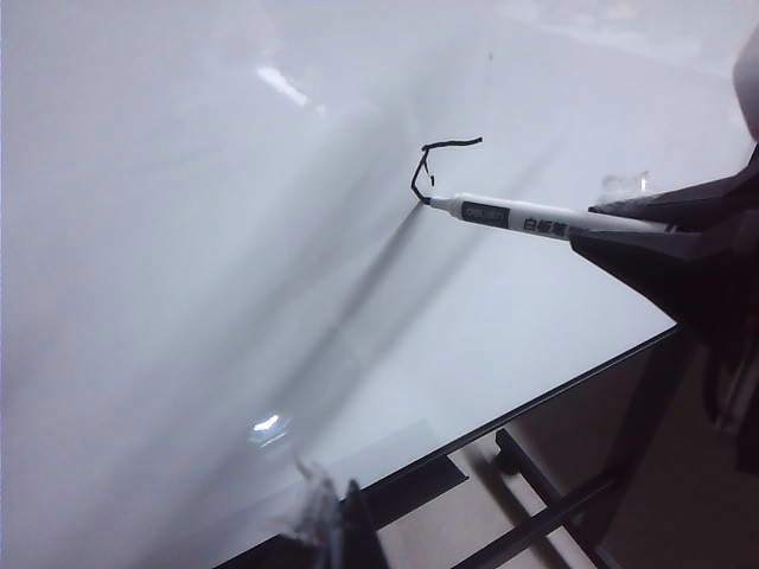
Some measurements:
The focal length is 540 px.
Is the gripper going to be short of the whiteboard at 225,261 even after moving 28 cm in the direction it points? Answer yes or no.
No.
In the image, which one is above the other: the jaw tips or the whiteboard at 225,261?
The whiteboard at 225,261.
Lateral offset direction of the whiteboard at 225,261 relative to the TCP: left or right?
Left.
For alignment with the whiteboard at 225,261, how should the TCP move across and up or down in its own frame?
Left by 7.5 cm, down by 4.1 cm.
